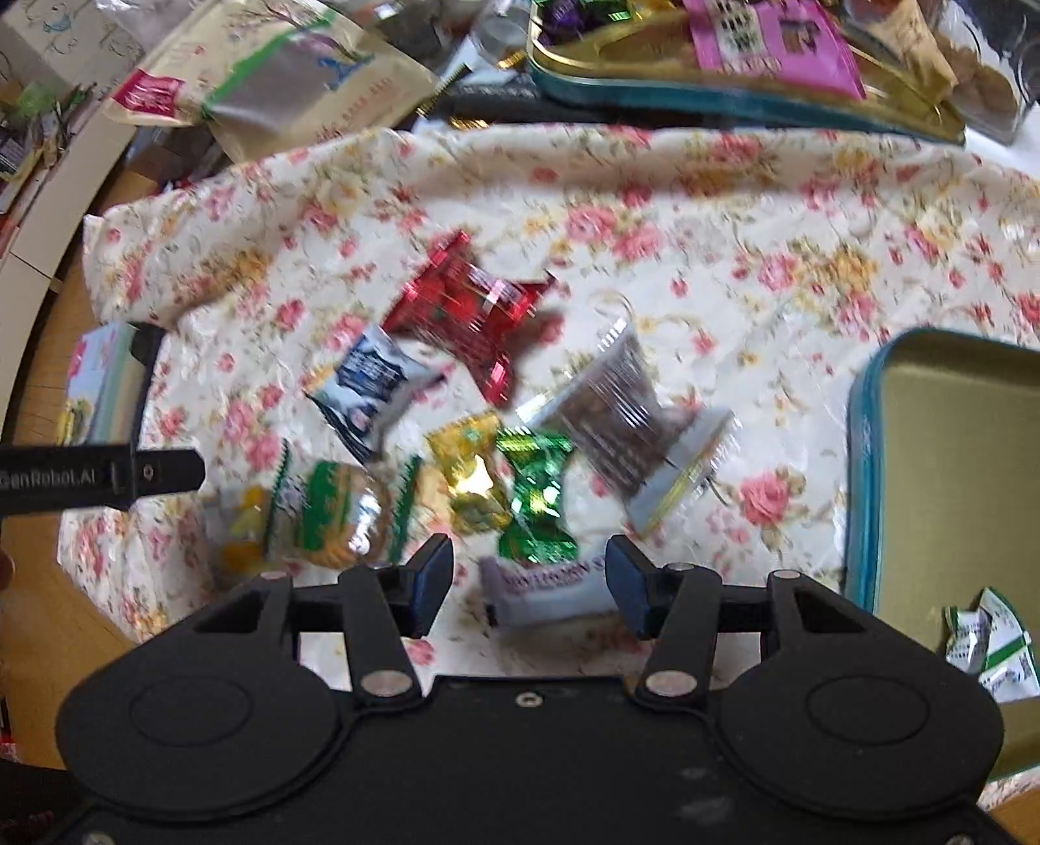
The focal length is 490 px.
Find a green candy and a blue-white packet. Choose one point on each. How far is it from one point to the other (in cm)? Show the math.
Green candy: at (532, 499), depth ≈ 20.5 cm
Blue-white packet: at (367, 385), depth ≈ 22.3 cm
Offset in the image plane ≈ 9.4 cm
Depth offset = 22.3 - 20.5 = 1.8 cm
Distance = √(offset in the image plane² + depth offset²) = √(9.4² + 1.8²) = 9.6 cm
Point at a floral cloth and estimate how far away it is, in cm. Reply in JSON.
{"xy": [714, 228], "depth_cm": 23.6}
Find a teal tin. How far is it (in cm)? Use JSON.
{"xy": [865, 455], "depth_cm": 16.6}
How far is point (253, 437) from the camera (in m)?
0.26
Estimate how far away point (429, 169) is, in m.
0.25
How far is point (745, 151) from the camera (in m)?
0.20
